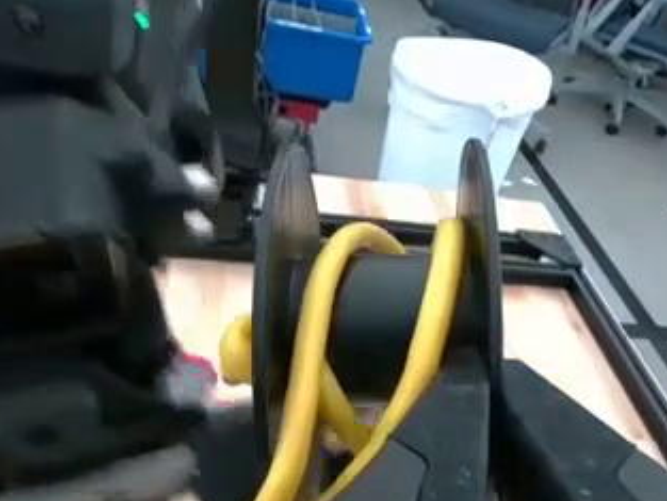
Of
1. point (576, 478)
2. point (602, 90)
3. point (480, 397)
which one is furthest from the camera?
point (602, 90)

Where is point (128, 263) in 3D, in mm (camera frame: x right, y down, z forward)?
(-44, 3, 157)

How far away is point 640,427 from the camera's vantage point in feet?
1.853

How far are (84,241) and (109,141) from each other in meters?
0.023

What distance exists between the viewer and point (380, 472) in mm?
67

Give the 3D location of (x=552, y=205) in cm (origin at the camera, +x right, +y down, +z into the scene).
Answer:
(86.5, -17.6, 263.5)

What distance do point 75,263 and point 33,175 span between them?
0.061 ft

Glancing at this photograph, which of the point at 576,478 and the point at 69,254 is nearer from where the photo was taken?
the point at 576,478

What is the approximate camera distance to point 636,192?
2874mm

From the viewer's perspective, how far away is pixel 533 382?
0.297ft

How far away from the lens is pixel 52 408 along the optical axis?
0.532 ft

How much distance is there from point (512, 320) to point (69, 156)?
0.570m

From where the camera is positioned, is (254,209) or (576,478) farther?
(254,209)

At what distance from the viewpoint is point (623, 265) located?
233.9 centimetres

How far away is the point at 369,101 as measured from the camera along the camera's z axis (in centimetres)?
303.8

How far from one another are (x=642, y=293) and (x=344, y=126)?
130.3 cm

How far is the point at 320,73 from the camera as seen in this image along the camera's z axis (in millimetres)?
1993

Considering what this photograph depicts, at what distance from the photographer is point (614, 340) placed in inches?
25.10

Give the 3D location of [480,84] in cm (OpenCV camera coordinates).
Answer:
(37.9, -42.5, 174.5)

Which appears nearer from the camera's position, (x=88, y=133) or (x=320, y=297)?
(x=320, y=297)

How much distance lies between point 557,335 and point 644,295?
1.762 m

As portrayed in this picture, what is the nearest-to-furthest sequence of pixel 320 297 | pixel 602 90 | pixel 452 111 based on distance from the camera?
1. pixel 320 297
2. pixel 452 111
3. pixel 602 90
